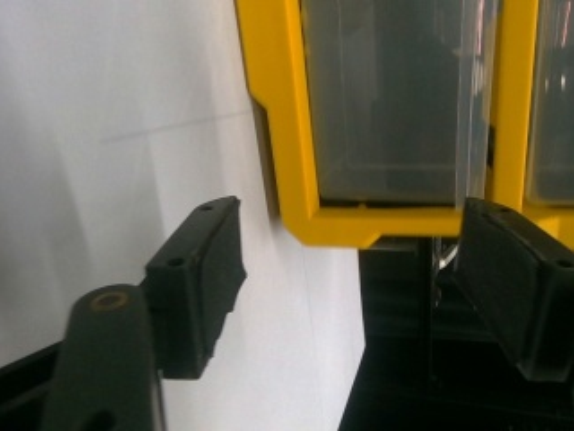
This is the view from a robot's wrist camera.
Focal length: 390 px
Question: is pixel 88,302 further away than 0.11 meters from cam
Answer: nope

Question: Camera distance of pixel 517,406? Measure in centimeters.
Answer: 95.4 centimeters

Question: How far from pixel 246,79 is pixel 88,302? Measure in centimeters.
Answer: 13.9 centimeters

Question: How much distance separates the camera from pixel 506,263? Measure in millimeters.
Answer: 79 millimeters

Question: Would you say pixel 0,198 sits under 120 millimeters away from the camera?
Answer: yep

